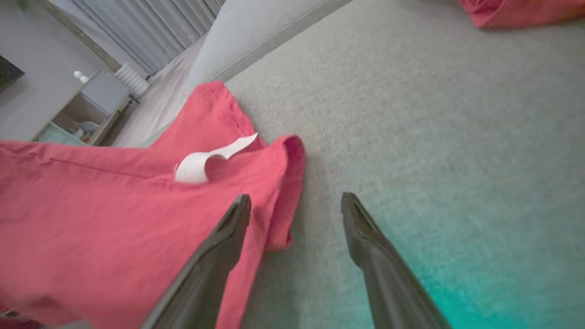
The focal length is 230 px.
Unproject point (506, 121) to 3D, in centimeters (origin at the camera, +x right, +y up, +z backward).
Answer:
(9.1, 2.6, -9.3)

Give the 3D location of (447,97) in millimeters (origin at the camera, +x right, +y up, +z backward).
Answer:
(78, 44, -112)

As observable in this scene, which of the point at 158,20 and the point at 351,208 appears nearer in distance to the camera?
the point at 351,208

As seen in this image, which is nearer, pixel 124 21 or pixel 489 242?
pixel 489 242

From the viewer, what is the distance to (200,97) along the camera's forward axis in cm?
22.3

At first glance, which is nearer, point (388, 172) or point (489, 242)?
point (489, 242)

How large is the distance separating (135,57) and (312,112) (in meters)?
4.103

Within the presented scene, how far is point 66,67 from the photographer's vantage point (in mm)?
2208

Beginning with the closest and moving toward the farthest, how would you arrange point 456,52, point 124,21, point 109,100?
point 456,52, point 109,100, point 124,21

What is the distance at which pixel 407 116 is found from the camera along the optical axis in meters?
0.117

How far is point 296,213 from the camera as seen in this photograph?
0.120m

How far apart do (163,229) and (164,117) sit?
195.1 cm

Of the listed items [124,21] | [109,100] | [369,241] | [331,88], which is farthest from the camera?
[124,21]

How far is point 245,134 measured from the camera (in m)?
0.176

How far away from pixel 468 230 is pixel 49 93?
315.3 centimetres

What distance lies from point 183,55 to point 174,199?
356.0cm

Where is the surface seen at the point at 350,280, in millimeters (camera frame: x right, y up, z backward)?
(23, -40, -91)

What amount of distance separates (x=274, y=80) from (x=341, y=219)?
0.164 metres

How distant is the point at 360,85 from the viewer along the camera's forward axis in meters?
0.149

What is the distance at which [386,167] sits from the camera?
0.355ft

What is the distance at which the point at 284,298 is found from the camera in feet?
0.330

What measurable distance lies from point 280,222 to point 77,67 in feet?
11.255

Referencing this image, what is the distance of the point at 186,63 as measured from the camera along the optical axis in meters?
2.508
